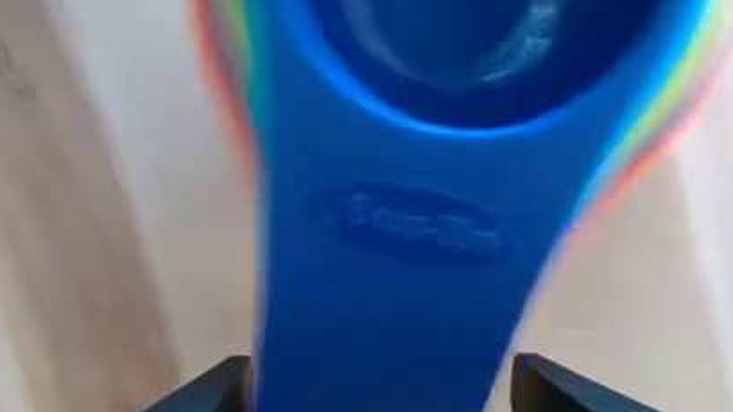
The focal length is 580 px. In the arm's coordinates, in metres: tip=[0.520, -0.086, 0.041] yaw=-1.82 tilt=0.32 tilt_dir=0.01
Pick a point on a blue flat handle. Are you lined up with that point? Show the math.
Blue flat handle: pixel (377, 316)
Spot straight below the gripper: (388, 378)
Offset right in the image ≈ -0.002 m
Offset up in the image ≈ 0.015 m
Image right, in the arm's axes = (cos(yaw), sin(yaw)) = (cos(-1.82), sin(-1.82)) = (-0.247, -0.969)
Image up, in the arm's axes = (-sin(yaw), cos(yaw)) = (0.969, -0.247)
Move = offset right × image right + offset up × image up = -0.002 × (-0.247, -0.969) + 0.015 × (0.969, -0.247) = (0.015, -0.002) m
New position = tip + move = (0.520, -0.086) + (0.015, -0.002) = (0.535, -0.088) m
Distance to move = √(0.015² + (-0.002)²) = 0.015 m
Lined up (within 0.02 m)? 0.015 < 0.02, so yes
